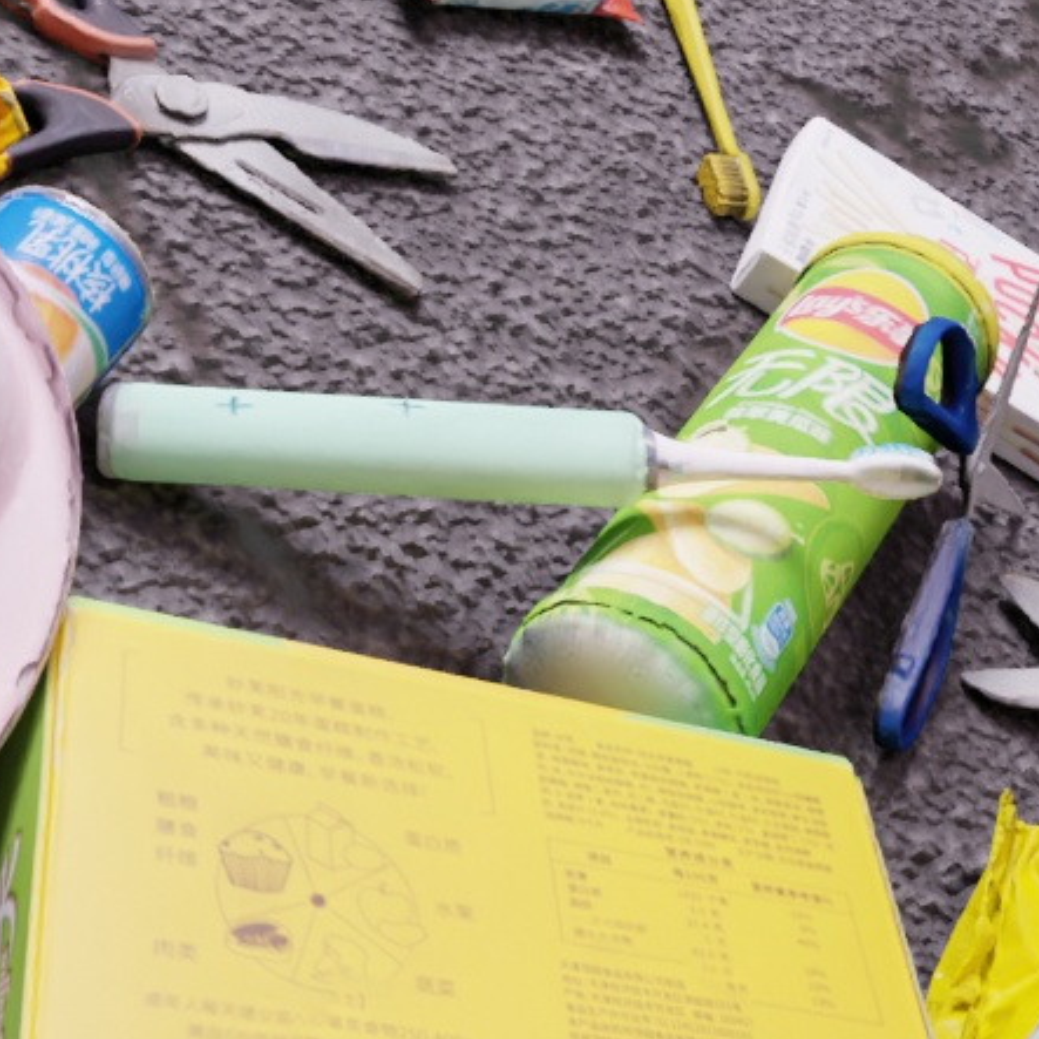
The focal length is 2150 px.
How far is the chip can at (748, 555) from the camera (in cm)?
63.2
